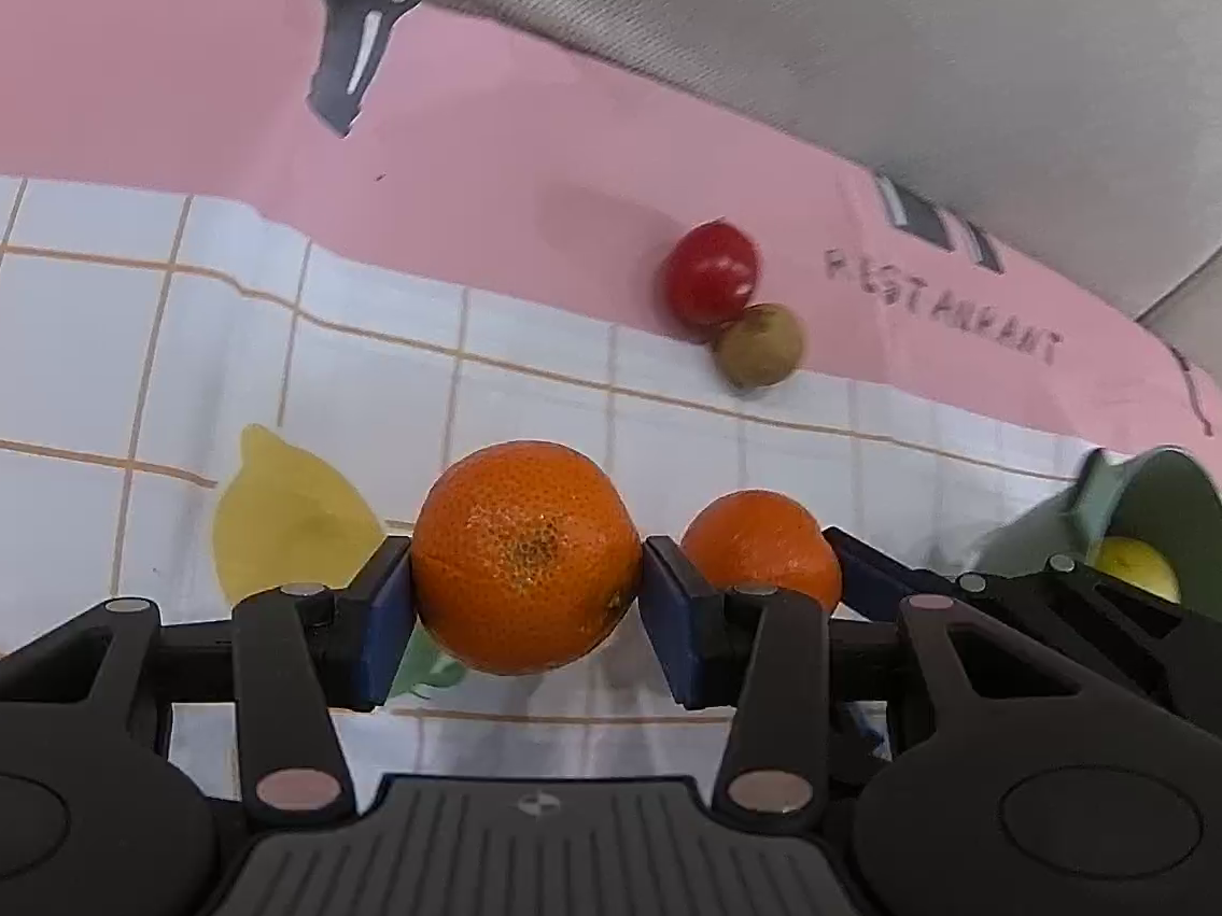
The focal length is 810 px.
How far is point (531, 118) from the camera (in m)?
0.266
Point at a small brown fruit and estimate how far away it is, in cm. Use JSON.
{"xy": [762, 343], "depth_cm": 24.6}
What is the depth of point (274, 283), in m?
0.197
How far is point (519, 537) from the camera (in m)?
0.128
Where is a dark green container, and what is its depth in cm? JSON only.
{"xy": [1157, 499], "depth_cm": 25.8}
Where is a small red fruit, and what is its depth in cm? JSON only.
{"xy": [708, 271], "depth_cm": 24.3}
